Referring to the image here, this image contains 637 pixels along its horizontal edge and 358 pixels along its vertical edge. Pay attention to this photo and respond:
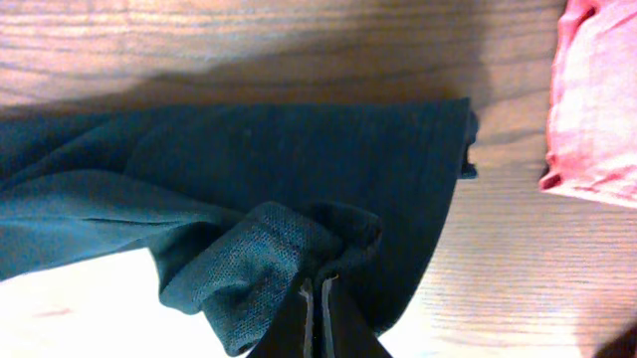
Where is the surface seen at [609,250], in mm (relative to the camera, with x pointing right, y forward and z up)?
(197, 215, -49)

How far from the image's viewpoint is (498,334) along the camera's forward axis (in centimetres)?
26.3

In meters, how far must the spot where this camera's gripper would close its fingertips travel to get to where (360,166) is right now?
0.105

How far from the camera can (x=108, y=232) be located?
205mm

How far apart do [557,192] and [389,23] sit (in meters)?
0.143

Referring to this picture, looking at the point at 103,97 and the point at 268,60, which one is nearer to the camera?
the point at 268,60

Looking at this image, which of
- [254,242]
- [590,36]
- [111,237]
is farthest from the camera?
[111,237]

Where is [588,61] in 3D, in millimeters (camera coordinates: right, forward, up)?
(140, 164, 60)

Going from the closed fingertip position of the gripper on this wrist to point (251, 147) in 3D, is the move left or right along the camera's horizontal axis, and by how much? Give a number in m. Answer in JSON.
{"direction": "left", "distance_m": 0.039}

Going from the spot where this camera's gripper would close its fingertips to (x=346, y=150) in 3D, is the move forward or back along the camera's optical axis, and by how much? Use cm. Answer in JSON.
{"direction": "forward", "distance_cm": 9.7}

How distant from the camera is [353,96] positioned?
19.4 centimetres

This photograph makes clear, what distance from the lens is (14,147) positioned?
0.225 m

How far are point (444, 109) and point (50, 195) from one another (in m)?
0.232

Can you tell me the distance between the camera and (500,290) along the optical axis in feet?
0.797

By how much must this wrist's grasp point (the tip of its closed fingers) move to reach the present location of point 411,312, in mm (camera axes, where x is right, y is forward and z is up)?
(80, 171, -77)

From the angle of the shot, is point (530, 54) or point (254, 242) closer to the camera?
point (254, 242)

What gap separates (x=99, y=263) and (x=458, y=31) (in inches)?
13.32

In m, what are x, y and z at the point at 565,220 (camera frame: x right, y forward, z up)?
(0.164, 0.210, -0.028)

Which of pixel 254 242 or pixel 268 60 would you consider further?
pixel 268 60

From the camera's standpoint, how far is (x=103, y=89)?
0.706 ft

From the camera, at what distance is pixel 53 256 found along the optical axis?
0.231 metres

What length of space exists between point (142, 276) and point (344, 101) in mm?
243

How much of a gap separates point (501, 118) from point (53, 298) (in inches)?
17.06

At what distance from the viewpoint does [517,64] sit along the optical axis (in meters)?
0.173

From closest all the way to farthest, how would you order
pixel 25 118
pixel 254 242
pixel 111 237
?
1. pixel 254 242
2. pixel 111 237
3. pixel 25 118

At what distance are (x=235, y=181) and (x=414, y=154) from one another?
0.107 meters

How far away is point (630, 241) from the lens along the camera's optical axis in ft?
0.688
